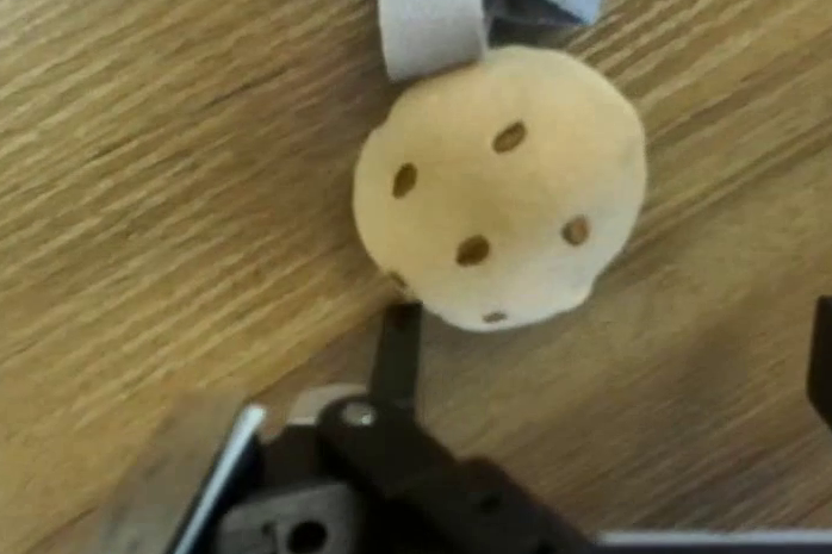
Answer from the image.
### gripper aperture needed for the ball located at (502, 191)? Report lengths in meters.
0.048 m.

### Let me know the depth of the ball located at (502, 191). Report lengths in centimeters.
14.4 cm.

